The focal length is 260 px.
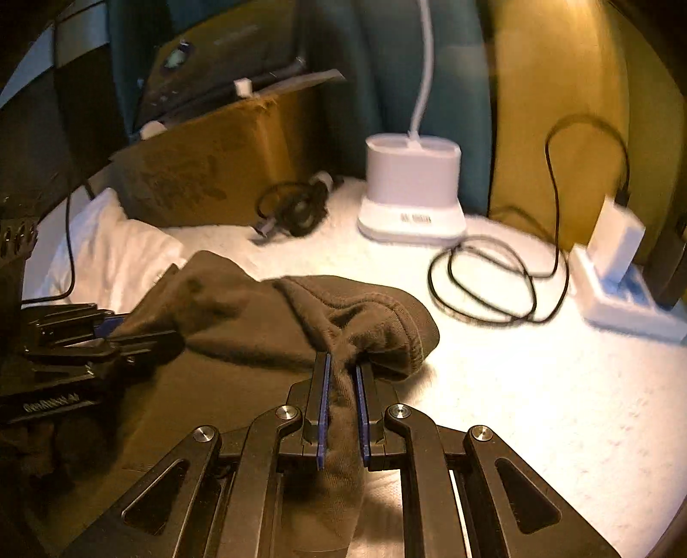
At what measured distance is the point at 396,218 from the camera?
0.764 ft

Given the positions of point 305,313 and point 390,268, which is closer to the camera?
point 305,313

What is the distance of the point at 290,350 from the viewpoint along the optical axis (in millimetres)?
134

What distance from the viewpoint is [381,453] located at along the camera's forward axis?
0.065 metres

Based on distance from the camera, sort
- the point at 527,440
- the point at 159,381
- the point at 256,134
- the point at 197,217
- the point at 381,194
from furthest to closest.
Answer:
the point at 197,217, the point at 381,194, the point at 256,134, the point at 159,381, the point at 527,440

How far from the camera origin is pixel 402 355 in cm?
11.8

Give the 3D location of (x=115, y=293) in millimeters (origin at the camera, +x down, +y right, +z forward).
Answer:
(1, -205, 173)

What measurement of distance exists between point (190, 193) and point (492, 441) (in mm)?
328

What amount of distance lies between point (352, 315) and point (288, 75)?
0.709ft

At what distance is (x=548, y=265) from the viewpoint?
0.188 metres

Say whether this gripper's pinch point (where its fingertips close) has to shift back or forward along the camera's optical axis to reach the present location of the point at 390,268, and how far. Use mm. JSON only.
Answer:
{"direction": "forward", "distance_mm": 75}

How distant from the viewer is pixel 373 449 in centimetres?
6.7

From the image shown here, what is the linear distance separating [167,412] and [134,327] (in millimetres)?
55

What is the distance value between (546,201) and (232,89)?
1.045ft

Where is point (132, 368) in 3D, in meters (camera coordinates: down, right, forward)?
(0.047, -0.130, 0.120)

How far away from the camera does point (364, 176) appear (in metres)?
0.309

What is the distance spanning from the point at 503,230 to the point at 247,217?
265mm

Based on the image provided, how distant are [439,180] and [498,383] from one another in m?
0.183

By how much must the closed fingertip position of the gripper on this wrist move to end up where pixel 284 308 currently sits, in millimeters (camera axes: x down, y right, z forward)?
(-27, -34, 20)

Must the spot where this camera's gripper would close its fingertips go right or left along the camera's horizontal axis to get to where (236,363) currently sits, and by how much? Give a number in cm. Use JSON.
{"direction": "left", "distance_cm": 6.1}

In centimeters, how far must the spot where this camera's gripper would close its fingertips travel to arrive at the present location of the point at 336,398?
2.2

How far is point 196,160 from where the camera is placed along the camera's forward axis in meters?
0.215

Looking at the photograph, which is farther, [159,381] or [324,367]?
[159,381]

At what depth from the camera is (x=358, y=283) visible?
146 mm

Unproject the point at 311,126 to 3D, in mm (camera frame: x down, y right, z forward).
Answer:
(-187, -35, 253)

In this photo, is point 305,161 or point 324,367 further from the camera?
point 305,161

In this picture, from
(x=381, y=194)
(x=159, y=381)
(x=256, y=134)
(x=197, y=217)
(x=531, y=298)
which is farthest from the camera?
(x=197, y=217)
